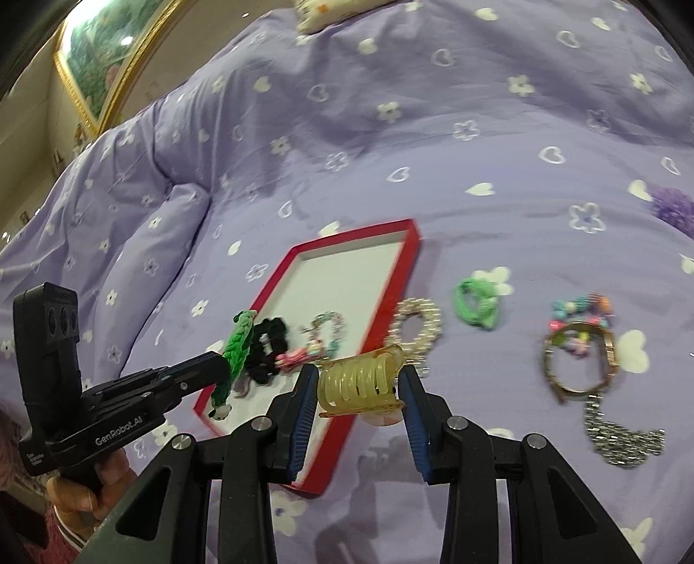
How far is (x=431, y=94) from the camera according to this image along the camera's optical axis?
38.2 centimetres

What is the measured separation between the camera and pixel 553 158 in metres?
0.28

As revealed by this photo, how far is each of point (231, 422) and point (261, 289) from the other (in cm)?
21.1

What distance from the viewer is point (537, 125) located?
0.990 feet

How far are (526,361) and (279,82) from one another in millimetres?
600

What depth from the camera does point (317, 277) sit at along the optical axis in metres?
0.37

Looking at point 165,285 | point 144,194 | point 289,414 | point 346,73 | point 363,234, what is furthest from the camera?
point 144,194

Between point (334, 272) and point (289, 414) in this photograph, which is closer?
point (289, 414)

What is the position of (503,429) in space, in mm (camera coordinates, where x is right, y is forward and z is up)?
(103, 141, -96)

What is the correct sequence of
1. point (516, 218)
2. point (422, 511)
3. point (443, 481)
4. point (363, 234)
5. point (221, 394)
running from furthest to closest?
point (363, 234) → point (516, 218) → point (221, 394) → point (422, 511) → point (443, 481)

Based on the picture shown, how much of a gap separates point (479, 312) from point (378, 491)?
15.8cm

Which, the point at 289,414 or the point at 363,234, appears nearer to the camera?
the point at 289,414

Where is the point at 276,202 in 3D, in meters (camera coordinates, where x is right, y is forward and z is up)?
(-0.151, 0.555, 0.170)

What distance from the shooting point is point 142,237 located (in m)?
0.60

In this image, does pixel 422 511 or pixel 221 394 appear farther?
pixel 221 394

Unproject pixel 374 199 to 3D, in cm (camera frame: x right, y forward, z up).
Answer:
(4.2, 40.7, 12.7)

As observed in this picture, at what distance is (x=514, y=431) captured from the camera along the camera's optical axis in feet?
0.45

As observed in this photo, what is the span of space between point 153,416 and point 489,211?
355 mm

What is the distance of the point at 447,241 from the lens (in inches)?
11.30

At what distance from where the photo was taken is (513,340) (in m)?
0.18

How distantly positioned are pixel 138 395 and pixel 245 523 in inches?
5.00

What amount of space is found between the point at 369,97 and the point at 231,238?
1.369 feet

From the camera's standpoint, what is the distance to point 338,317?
285 mm
